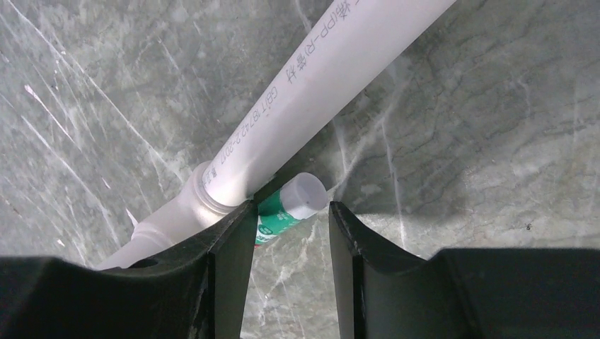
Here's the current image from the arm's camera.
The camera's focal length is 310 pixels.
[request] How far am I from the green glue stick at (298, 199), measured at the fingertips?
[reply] 1.4 centimeters
